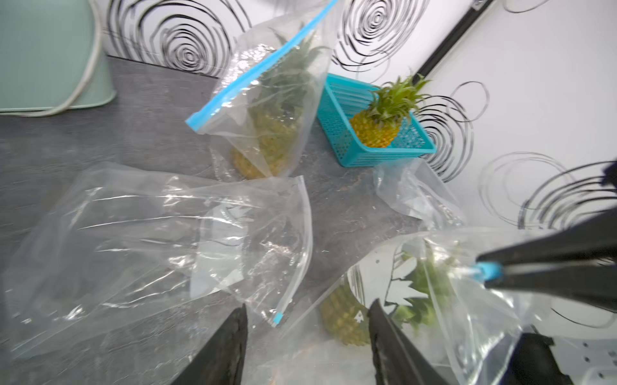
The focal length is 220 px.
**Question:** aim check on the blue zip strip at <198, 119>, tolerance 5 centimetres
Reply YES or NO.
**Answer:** NO

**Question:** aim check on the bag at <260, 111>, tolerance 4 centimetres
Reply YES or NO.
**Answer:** NO

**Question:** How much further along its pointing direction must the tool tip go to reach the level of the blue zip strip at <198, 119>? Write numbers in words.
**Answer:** fifteen centimetres

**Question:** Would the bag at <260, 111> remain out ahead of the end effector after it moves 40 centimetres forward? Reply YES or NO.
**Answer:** NO

